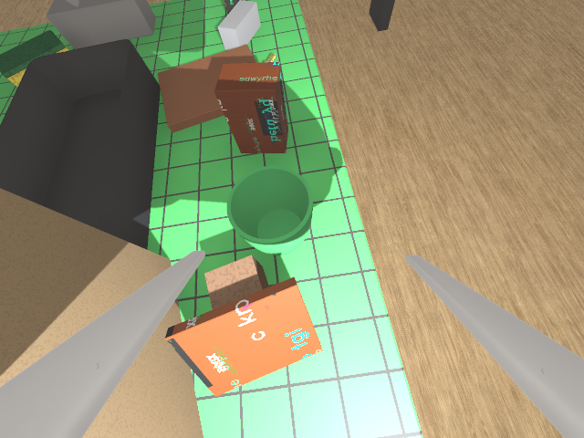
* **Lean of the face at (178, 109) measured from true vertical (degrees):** 90
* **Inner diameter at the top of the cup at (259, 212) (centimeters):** 6.2
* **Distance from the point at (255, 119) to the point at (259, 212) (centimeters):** 9.5
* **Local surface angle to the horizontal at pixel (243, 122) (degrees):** 90
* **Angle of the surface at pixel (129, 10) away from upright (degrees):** 0
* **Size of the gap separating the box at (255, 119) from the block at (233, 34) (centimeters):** 16.5
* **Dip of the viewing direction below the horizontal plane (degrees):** 66
